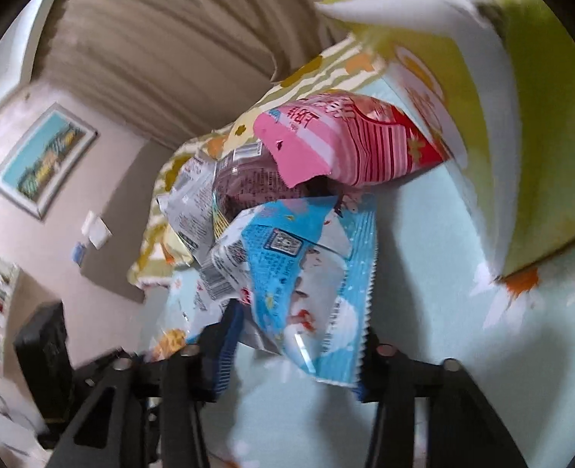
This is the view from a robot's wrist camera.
<question>What's the distance between the spot at pixel (173,92) and the pink bag at pixel (353,142)?
A) 0.36 m
B) 1.70 m
C) 0.16 m
D) 0.78 m</question>
<answer>B</answer>
<question>Find the real distance, not the image one, between the spot at pixel (460,354) and the spot at pixel (300,277).
A) 0.26 m
B) 0.16 m
C) 0.10 m</question>
<answer>C</answer>
<question>Can you tell how far the pink bag at pixel (353,142) is from the camera?
A) 0.09 m
B) 0.13 m</question>
<answer>B</answer>
<question>Is the spot at pixel (299,131) nearer the camera than the spot at pixel (300,277), or is it the reverse?
A) the spot at pixel (299,131)
B) the spot at pixel (300,277)</question>
<answer>B</answer>
<question>Find the distance between the spot at pixel (460,354) and the camera.
A) 0.05 m
B) 0.09 m
C) 0.14 m
D) 0.03 m</question>
<answer>B</answer>
